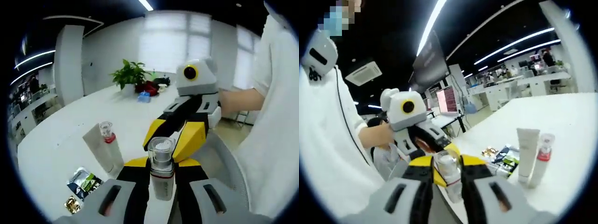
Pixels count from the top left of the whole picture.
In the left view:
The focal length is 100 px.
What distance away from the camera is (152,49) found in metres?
1.907

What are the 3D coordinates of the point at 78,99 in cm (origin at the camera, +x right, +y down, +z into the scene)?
(-93.5, -17.2, 84.9)

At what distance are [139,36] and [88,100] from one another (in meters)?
2.011

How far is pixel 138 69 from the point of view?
2.930 ft

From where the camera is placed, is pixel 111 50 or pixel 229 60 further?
pixel 111 50

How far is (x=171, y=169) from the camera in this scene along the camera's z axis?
0.302 feet

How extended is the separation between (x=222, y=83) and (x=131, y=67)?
77.97 inches

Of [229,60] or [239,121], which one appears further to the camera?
[239,121]

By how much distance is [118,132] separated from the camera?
18.35 inches

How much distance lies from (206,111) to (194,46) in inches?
89.39

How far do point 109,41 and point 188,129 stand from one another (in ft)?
10.100

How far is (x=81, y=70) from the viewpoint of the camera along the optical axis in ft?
6.515

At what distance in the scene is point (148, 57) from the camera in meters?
2.008

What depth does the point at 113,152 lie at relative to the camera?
10.33 inches

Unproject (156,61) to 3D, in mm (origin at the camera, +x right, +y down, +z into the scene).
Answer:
(-56, -1219, 2018)

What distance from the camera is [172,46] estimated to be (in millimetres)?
1785

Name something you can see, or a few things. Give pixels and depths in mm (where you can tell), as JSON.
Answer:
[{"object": "white tube", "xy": [99, 151], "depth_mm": 204}, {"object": "red collar", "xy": [162, 176], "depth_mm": 93}, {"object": "white table", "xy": [51, 140]}, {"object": "potted plant", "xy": [130, 76], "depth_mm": 831}, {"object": "gold packet", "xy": [70, 202]}, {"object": "slim red-collared bottle", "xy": [108, 134], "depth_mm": 243}]
